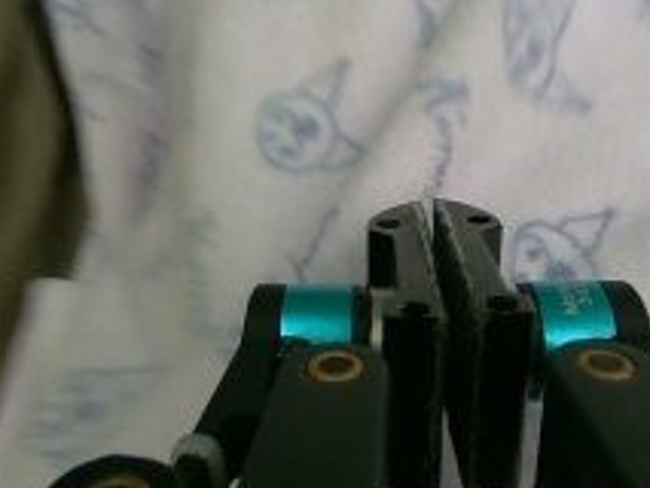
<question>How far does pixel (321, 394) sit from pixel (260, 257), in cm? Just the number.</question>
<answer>10.3</answer>
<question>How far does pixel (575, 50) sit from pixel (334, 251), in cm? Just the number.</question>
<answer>7.4</answer>
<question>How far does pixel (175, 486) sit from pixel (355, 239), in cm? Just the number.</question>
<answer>10.0</answer>
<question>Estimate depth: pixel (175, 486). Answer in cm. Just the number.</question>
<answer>5.7</answer>
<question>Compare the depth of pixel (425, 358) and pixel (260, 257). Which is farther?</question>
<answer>pixel (260, 257)</answer>
